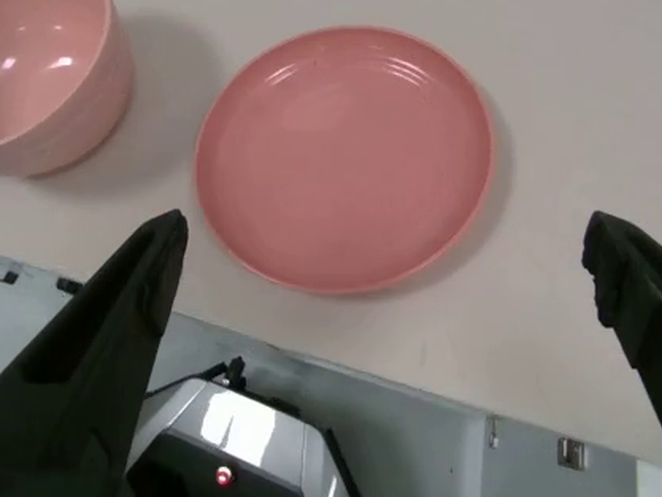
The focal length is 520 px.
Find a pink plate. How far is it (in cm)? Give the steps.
Location: (343, 165)
Edges: (241, 261), (445, 57)
Span in the image = sqrt((445 - 241)^2 + (261 - 57)^2) = 288 px
True span: about 16.8 cm
Distance = focal length * true span / span in the image = 520 * 16.8 / 288 = 30.3 cm
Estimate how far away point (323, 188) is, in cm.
30.9
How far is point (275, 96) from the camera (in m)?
0.329
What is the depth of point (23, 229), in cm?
32.7
